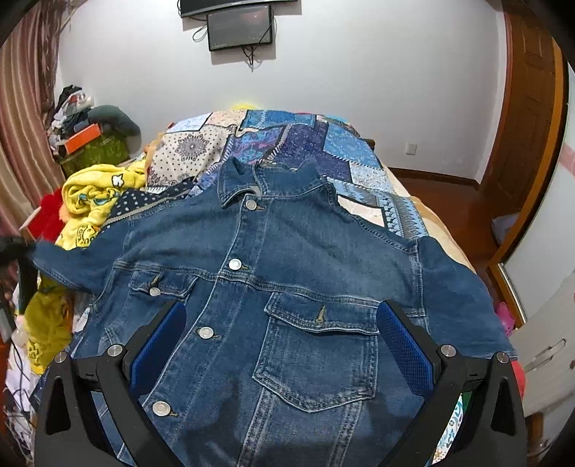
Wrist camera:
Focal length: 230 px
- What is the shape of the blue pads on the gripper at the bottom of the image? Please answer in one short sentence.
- The blue pads are elongated with rounded corners.
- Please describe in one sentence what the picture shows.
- The picture shows a denim jacket spread out on a patchwork-covered bed in a room, with a yellow fabric and other items piled to the left and two gripper fingers with blue pads in the foreground.
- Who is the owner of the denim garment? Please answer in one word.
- Unknown
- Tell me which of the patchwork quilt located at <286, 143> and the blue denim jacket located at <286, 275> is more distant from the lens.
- The patchwork quilt
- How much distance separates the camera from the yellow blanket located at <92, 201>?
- 41.2 cm
